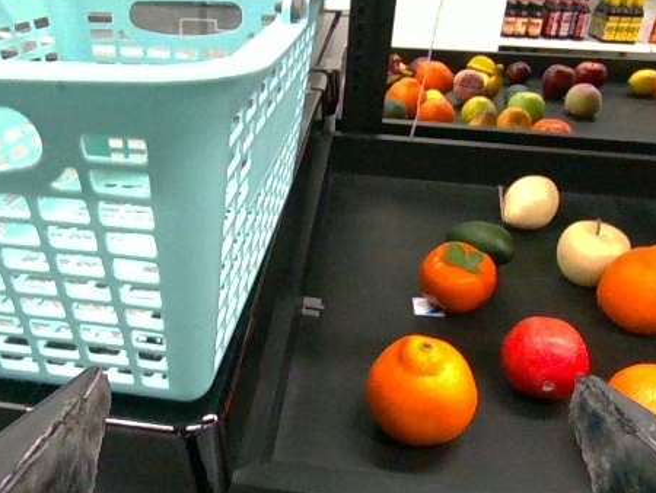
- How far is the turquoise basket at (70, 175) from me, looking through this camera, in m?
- 0.223 metres
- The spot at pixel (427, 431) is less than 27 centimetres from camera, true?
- no
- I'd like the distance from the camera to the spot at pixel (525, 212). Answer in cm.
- 87.0 centimetres
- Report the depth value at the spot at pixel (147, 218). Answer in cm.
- 24.4 centimetres
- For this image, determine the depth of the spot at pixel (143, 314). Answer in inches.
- 11.1 inches
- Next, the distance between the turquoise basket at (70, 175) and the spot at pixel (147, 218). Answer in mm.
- 36 millimetres
